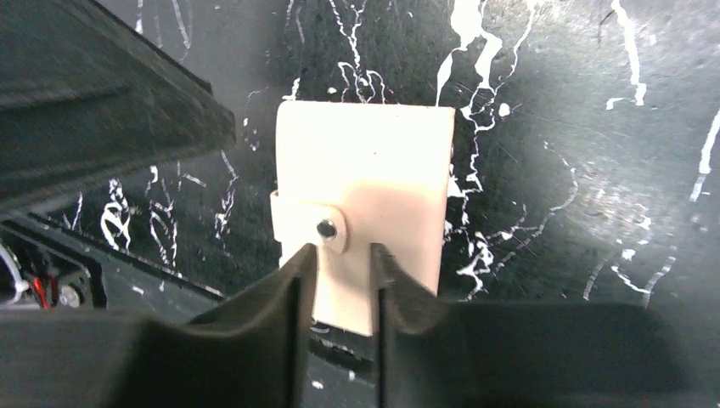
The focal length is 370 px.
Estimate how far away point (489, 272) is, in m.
0.163
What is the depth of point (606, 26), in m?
0.120
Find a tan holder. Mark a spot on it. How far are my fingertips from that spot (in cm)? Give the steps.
Where the fingertips would meet: pixel (341, 251), depth ≈ 14.9 cm
Tan holder: pixel (363, 153), depth ≈ 14.6 cm
Forward = object depth - fingertip depth = 14.6 - 14.9 = -0.3 cm
Right of the fingertips ≈ 0.9 cm
Down from the fingertips ≈ -3.9 cm
Distance = √(forward² + right² + down²) = √((-0.3)² + 0.9² + (-3.9)²) = 4.0 cm
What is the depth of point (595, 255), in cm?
14.4
